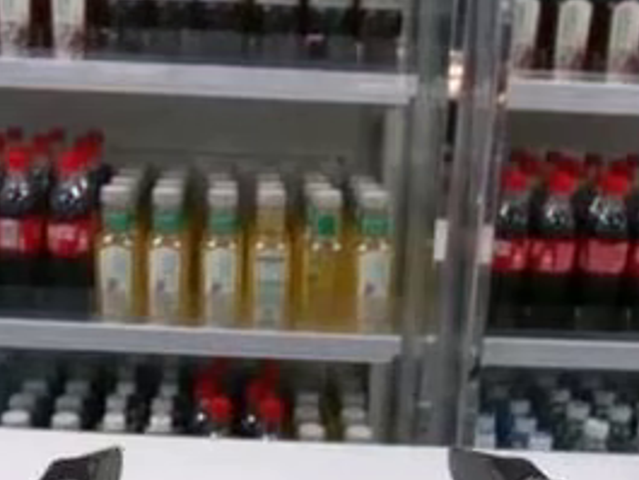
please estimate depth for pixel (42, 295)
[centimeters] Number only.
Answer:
110
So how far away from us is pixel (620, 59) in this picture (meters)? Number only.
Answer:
1.17
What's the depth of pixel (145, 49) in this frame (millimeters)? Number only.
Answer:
1107
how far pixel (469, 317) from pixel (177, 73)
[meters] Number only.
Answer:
0.50
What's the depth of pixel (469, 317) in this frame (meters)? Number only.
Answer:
1.03
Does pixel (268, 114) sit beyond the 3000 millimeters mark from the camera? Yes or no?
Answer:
No
